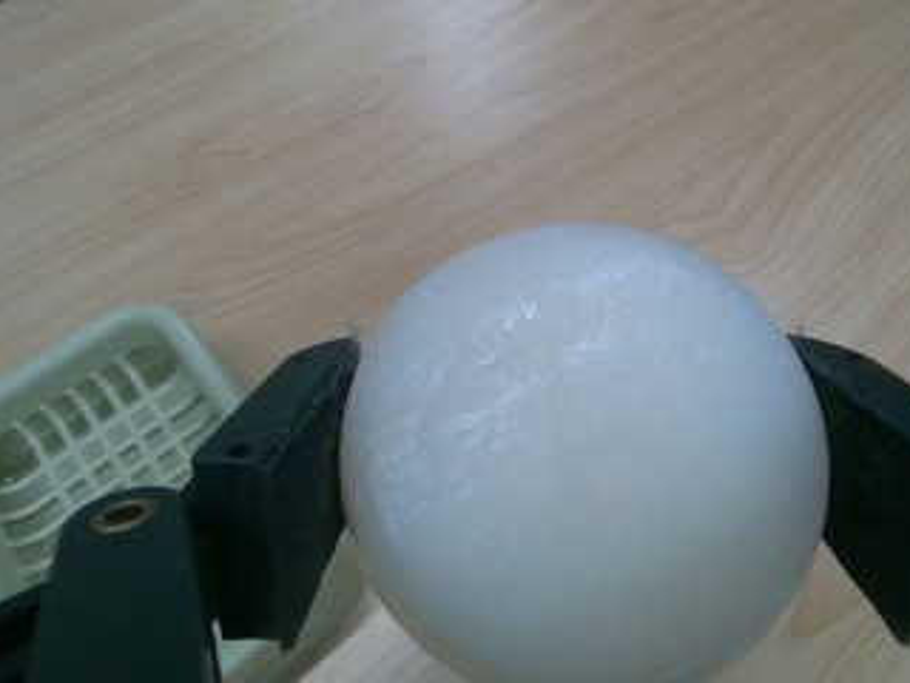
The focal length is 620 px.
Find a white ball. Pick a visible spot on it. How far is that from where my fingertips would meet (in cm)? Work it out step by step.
Where the fingertips would meet: pixel (559, 382), depth ≈ 11.4 cm
White ball: pixel (587, 459), depth ≈ 6.9 cm
Forward = object depth - fingertip depth = 6.9 - 11.4 = -4.5 cm
Right of the fingertips ≈ -0.1 cm
Down from the fingertips ≈ 0.6 cm
Straight-line distance = sqrt(forward^2 + right^2 + down^2) = sqrt((-4.5)^2 + (-0.1)^2 + 0.6^2) = 4.5 cm
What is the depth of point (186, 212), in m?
0.26
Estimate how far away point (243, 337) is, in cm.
23.3
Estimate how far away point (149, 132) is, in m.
0.28
